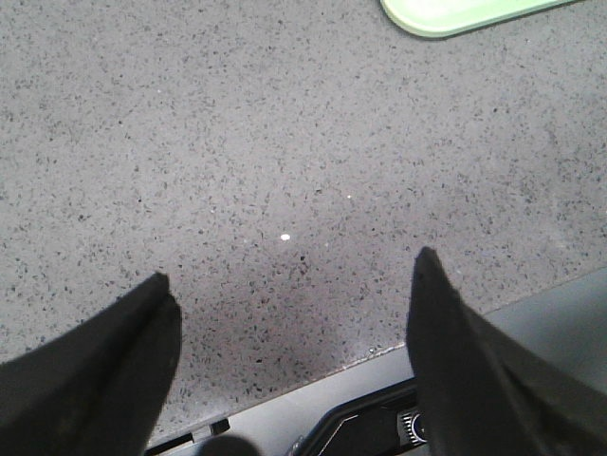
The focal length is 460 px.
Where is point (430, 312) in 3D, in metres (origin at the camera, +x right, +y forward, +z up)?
(0.028, 0.103, -0.023)

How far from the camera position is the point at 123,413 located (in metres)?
0.085

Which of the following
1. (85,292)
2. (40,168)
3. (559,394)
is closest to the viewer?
(559,394)

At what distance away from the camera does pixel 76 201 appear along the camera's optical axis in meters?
0.268

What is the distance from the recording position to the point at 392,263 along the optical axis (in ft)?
0.861

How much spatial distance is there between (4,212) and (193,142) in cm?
11.2

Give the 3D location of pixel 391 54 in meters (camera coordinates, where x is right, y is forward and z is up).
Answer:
(0.057, 0.304, 0.099)

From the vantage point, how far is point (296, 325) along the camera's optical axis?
25.0 cm

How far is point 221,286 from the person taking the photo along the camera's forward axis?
25.6 centimetres

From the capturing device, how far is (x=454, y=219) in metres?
0.271

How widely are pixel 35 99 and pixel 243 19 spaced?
0.139m

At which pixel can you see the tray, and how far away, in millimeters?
(454,14), 312 millimeters

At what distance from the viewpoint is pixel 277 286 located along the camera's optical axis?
0.257 meters

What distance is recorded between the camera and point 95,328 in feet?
0.274

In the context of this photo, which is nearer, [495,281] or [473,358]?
[473,358]

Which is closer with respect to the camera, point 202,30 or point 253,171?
point 253,171

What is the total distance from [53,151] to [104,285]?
0.088 meters

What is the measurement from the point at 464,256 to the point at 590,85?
0.146m
